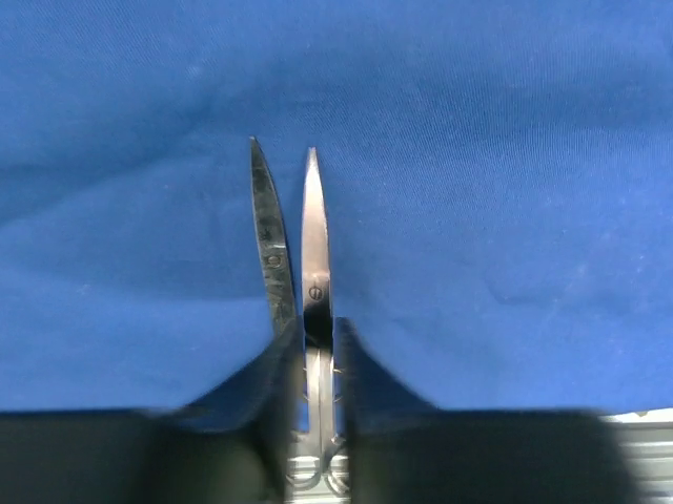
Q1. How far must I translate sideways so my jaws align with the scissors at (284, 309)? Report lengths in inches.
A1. 0.6 inches to the left

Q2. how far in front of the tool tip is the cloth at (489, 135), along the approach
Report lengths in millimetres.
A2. 35 millimetres

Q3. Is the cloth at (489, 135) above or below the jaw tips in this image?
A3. above

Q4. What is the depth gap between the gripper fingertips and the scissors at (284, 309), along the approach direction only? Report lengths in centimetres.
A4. 1.4 centimetres

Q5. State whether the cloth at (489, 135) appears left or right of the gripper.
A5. right

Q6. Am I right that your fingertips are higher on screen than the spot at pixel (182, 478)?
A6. yes

